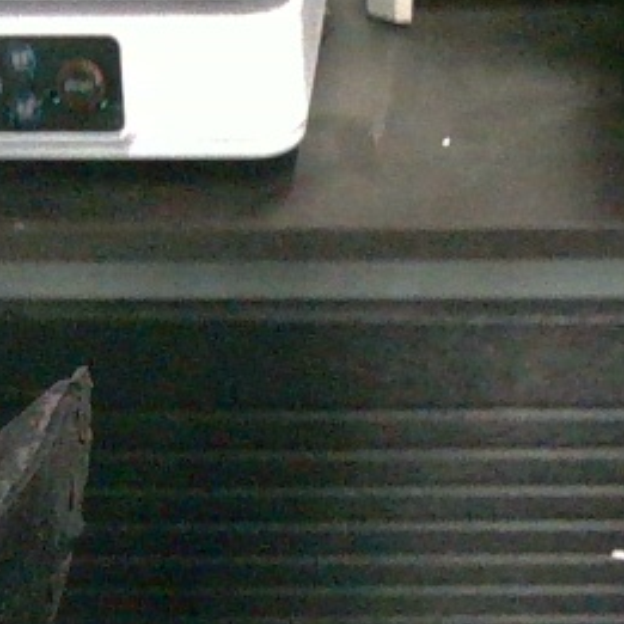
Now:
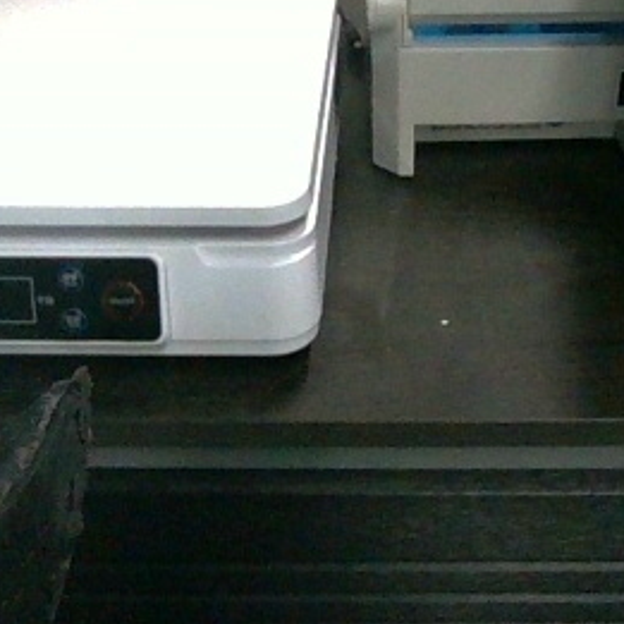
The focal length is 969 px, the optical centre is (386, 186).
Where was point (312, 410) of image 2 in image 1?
[296, 217]
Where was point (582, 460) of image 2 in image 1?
[602, 279]
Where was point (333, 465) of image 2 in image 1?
[321, 285]
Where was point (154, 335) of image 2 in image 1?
[117, 125]
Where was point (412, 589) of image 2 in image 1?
[411, 440]
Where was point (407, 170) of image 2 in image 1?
[405, 15]
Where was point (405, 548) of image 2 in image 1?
[403, 390]
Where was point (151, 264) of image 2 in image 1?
[113, 42]
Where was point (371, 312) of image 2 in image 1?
[364, 137]
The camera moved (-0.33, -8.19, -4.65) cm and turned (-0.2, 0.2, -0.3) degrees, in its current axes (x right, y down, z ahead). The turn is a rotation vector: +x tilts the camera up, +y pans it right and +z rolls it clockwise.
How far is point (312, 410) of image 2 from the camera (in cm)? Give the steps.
In image 1: (296, 217)
Lens distortion: small
Without the rotation = (296, 217) rotated by (0.2, -0.2, 0.3) degrees = (292, 213)
Parallax in y = 213 − 410 = -197 px
Pixels from centre = 213 − 186 = 27 px
Depth = (focal length × move down − pixels from centre × move ahead) / parallax = (969 × (-8.19) − 27 × (-4.65)) / (-197) = (-7936.11 − (-125.55)) / (-197) = -7810.56 / (-197) = 39.6 cm
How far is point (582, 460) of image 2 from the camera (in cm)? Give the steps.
In image 1: (602, 279)
Lens distortion: small
Without the rotation = (602, 279) rotated by (0.2, -0.2, 0.3) degrees = (598, 277)
Parallax in y = 277 − 460 = -183 px
Pixels from centre = 277 − 186 = 91 px
Depth = (focal length × move down − pixels from centre × move ahead) / parallax = (969 × (-8.19) − 91 × (-4.65)) / (-183) = (-7936.11 − (-423.15)) / (-183) = -7512.96 / (-183) = 41.1 cm
